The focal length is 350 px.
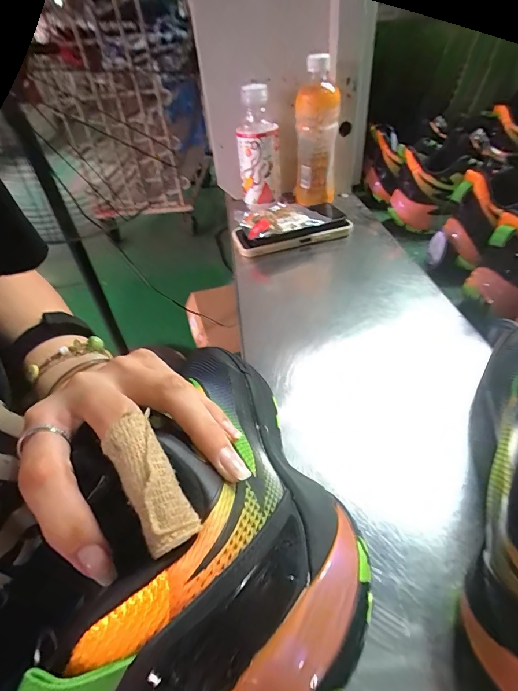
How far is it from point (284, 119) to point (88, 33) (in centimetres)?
150.7

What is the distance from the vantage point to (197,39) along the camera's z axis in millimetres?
494

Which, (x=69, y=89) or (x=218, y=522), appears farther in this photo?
(x=69, y=89)

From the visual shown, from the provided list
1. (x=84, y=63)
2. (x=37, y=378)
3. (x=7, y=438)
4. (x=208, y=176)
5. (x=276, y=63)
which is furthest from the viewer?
(x=208, y=176)

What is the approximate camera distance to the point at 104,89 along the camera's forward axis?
159.7cm

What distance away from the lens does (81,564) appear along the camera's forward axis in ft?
0.409

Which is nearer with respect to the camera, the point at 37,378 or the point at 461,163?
the point at 37,378

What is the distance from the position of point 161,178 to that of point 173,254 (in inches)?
15.85

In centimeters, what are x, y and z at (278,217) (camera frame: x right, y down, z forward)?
(2.7, -17.6, 48.9)

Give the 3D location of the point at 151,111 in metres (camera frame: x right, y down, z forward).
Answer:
(-0.494, -1.077, 1.627)

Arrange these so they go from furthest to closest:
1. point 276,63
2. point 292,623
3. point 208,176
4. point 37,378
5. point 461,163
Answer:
point 208,176 > point 276,63 > point 461,163 > point 37,378 > point 292,623

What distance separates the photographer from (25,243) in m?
0.242

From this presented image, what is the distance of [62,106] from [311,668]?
2219mm

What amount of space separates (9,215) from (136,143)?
5.863 ft

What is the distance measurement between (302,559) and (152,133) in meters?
1.983

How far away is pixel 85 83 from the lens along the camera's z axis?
5.165 feet

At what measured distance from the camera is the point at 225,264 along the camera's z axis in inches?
76.29

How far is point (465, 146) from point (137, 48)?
4.869ft

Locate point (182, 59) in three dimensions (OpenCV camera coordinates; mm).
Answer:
(-470, -1749, 2166)

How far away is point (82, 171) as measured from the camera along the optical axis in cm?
185.7

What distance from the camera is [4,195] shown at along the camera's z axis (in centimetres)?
22.1

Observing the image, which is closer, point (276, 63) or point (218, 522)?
point (218, 522)

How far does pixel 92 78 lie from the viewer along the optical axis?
5.175ft
